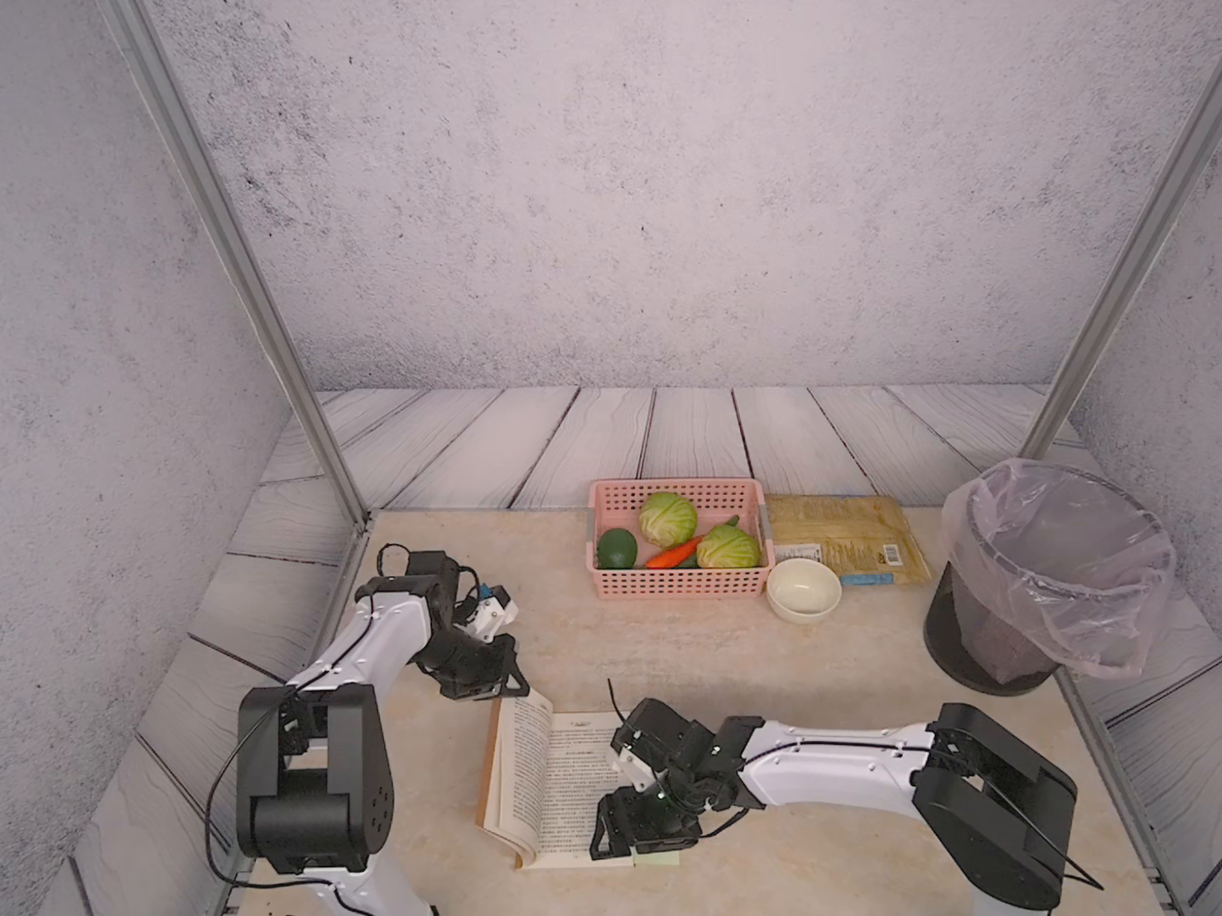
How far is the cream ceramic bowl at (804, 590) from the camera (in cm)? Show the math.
Opposite edges: (766, 590), (842, 590)
True size ≈ 11.6 cm
Size in pixels = 842 - 766 = 76 px
Focal length ≈ 680 px
Depth = focal length × true size / size in pixels = 680 × 11.6 / 76 = 103.8 cm
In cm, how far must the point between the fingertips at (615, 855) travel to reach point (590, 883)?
5.3
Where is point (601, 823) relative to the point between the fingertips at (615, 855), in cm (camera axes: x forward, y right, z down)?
-3.8, -1.4, -5.2
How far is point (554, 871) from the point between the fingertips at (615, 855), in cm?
8.6
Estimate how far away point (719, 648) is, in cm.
105.0
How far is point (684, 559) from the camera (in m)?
1.139
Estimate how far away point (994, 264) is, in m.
0.930
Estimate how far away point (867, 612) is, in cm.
109.0
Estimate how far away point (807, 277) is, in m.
0.949
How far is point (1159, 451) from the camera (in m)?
0.892
